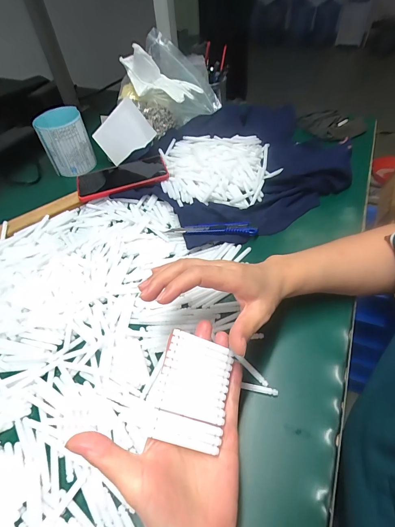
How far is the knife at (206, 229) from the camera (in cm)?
46.0
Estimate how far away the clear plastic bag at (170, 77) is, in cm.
61.1
